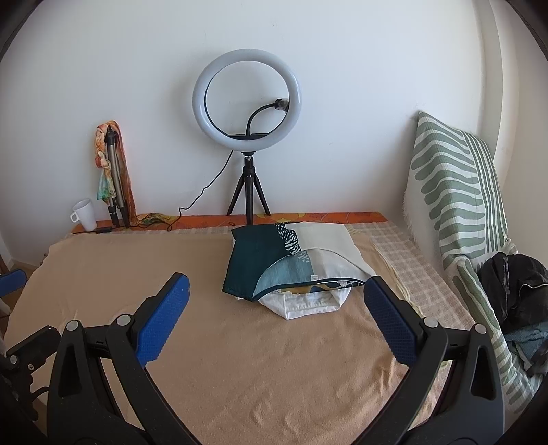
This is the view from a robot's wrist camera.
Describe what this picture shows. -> A robot's gripper with blue pads reaches over a surface covered in tan cloth, with a folded fabric item in the middle and a ring light standing by a white wall.
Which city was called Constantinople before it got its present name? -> Istanbul was formerly called Constantinople.
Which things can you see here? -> I can see a ring light on a tripod, a mug, a colourful scarf, a folded fabric item, green and white striped fabric, some dark clothing and gripper fingers.
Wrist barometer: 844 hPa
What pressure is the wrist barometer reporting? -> The wrist barometer reports 844 hPa.
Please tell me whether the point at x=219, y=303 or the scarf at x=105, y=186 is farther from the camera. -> scarf at x=105, y=186
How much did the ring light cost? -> Can't tell from the photo.
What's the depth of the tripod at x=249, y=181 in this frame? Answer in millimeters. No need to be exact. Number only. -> 535
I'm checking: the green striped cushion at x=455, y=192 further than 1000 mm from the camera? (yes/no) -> No.
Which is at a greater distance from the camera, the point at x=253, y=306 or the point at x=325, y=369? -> point at x=253, y=306
